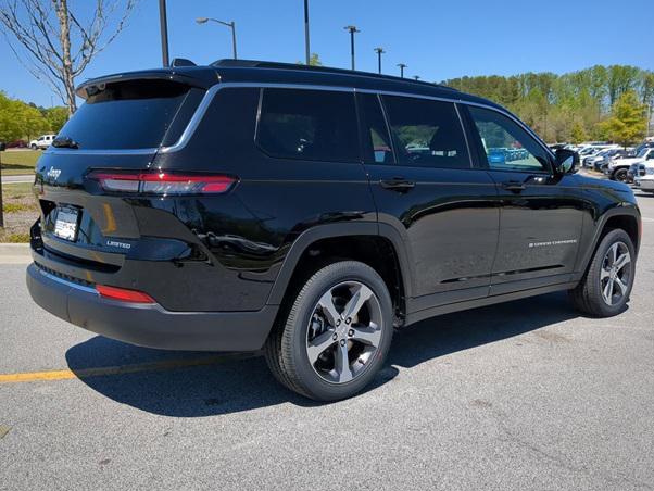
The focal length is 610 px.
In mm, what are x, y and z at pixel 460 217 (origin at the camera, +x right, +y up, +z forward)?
(905, 189, 4116)

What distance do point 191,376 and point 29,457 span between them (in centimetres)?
126

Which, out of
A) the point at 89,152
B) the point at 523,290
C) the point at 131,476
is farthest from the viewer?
the point at 523,290

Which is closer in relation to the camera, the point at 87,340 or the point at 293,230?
the point at 293,230

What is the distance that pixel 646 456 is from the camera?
304cm

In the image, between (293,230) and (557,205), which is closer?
(293,230)

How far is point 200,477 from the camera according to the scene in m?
2.79

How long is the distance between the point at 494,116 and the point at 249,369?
2.68 m

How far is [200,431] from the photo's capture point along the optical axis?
3255mm

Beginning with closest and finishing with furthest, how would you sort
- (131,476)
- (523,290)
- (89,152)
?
(131,476) → (89,152) → (523,290)

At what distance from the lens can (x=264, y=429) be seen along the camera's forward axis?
329cm

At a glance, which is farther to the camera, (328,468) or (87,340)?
(87,340)

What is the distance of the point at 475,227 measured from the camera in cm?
422

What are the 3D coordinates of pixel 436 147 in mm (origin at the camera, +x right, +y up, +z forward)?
(759, 684, 4204)

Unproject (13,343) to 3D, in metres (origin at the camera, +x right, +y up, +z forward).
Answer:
(-2.44, -0.77, 4.74)

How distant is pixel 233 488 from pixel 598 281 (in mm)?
4035

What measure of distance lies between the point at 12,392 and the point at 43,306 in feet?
2.17

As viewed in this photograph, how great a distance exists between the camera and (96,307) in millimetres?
3119

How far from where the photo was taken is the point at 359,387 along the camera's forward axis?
12.2 feet

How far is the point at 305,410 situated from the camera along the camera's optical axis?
3545 millimetres

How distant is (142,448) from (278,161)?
163 centimetres

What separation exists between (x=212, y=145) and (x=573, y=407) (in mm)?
2580

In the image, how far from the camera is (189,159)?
2.99 m
